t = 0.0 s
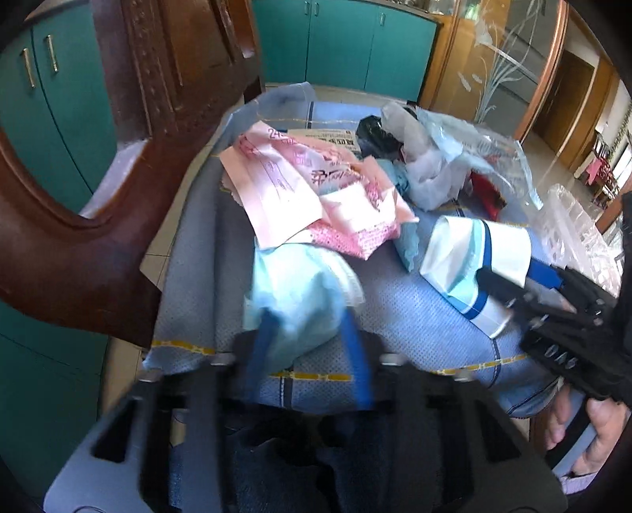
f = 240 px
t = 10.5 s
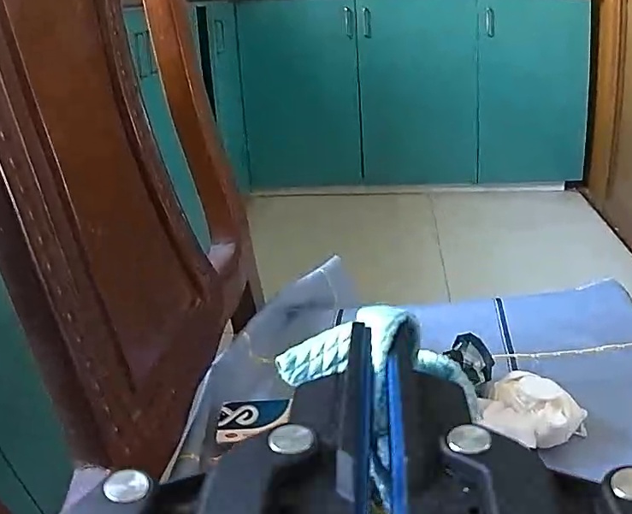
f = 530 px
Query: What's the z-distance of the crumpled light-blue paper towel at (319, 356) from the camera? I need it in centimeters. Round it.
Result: 12 cm
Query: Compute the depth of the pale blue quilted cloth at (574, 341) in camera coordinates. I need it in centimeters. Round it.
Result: 45 cm
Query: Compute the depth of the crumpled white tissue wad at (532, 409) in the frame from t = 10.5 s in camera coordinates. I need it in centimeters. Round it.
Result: 33 cm
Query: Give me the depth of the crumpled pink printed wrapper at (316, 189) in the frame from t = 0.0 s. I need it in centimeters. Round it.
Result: 14 cm
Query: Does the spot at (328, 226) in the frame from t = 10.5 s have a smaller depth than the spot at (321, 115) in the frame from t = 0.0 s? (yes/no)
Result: no
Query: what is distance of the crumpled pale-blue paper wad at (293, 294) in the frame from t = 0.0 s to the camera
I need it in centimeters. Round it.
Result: 11 cm
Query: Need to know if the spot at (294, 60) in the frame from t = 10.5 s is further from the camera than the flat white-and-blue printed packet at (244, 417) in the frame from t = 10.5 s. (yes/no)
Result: yes
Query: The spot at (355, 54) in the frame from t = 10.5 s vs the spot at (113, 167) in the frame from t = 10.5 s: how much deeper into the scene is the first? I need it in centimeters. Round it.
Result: 139 cm
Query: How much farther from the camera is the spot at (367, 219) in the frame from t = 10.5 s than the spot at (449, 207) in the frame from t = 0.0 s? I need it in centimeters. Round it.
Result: 154 cm
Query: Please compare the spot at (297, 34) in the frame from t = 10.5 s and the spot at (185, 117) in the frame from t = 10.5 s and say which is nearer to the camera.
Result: the spot at (185, 117) in the frame from t = 10.5 s
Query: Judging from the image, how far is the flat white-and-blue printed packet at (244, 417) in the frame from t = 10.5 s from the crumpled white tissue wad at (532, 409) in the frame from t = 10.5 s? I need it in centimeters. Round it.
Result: 21 cm
